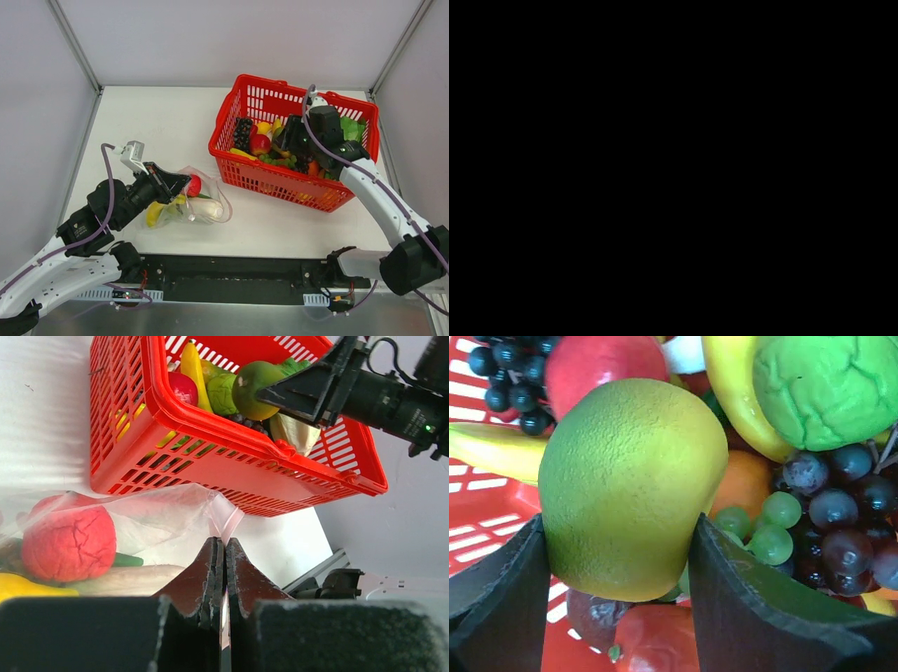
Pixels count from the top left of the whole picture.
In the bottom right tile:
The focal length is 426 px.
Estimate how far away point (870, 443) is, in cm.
19.6
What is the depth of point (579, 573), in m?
0.12
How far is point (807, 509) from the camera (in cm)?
20.7
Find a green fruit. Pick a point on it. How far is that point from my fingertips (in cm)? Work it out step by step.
Where the fingertips would meet: at (617, 518), depth ≈ 14.9 cm
Green fruit: at (631, 468), depth ≈ 11.5 cm
Forward = object depth - fingertip depth = 11.5 - 14.9 = -3.4 cm
Right of the fingertips ≈ 0.4 cm
Down from the fingertips ≈ -1.7 cm
Total distance = sqrt(forward^2 + right^2 + down^2) = sqrt((-3.4)^2 + 0.4^2 + (-1.7)^2) = 3.8 cm
